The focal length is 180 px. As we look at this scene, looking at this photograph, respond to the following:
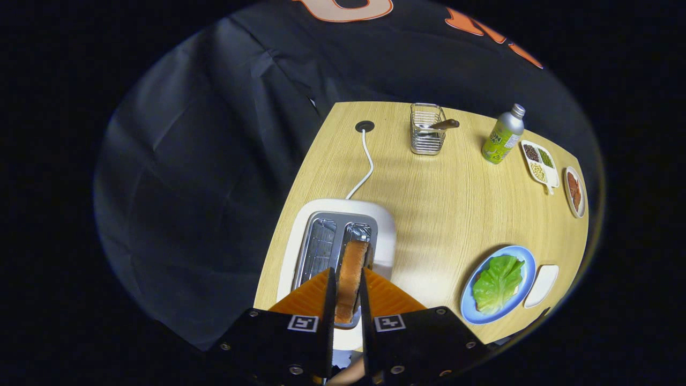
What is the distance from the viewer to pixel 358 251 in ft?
0.45

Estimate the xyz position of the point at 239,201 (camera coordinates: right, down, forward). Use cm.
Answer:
(-44.1, 0.8, 61.7)

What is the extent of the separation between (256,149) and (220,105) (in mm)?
305

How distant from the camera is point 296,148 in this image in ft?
2.84

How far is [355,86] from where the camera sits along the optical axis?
62.3 cm

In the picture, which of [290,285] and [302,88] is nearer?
[290,285]

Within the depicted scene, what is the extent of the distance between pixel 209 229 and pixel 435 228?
699mm

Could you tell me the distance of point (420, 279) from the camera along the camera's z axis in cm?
28.3

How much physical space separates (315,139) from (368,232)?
0.43 m

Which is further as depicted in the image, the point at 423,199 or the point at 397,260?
the point at 423,199

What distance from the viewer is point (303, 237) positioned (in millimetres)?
213

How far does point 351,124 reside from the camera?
495mm

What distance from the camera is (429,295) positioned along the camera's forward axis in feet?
0.86

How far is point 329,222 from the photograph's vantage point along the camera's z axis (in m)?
0.21

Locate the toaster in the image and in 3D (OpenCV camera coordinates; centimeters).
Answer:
(337, 244), at (-1.2, 5.8, 19.7)

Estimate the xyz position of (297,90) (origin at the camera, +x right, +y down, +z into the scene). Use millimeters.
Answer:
(-234, -579, 634)

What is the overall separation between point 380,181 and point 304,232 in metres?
0.24

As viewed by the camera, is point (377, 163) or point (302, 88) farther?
point (302, 88)
